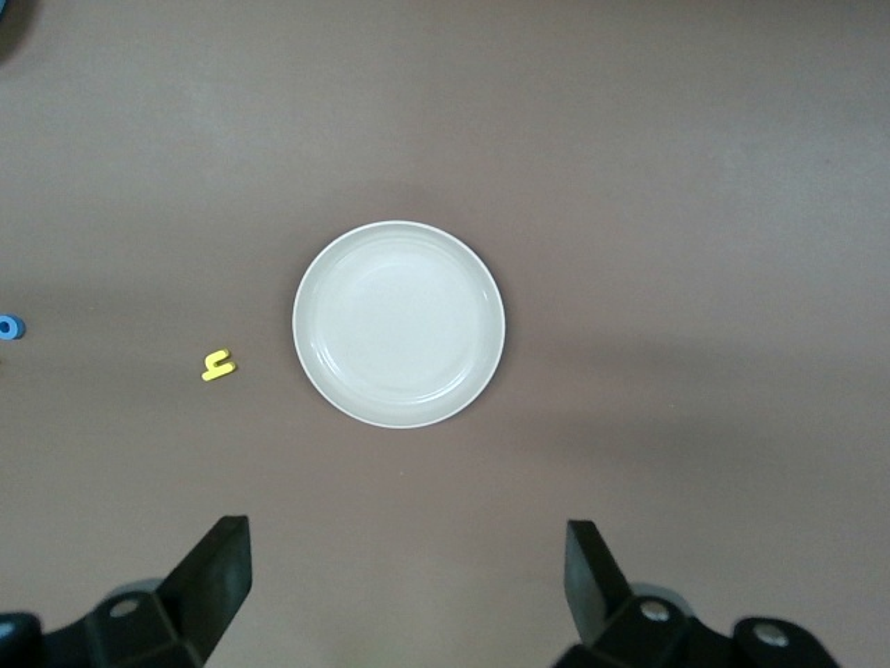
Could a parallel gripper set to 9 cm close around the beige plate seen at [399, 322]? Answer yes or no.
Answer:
No
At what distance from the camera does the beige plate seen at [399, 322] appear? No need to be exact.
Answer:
Approximately 21 in
